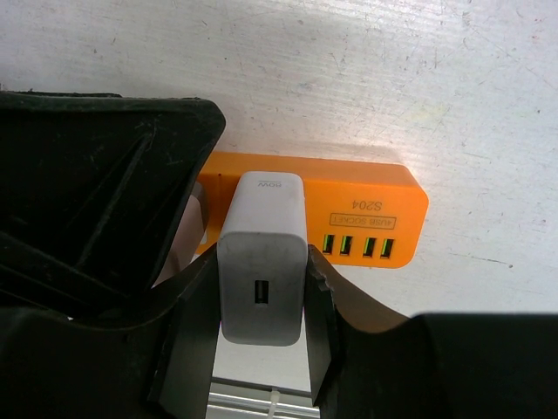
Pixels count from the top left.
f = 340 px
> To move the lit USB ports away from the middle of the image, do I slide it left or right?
right
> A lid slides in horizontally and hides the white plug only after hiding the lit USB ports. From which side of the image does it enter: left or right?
right
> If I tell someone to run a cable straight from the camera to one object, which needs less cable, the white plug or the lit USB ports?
the white plug
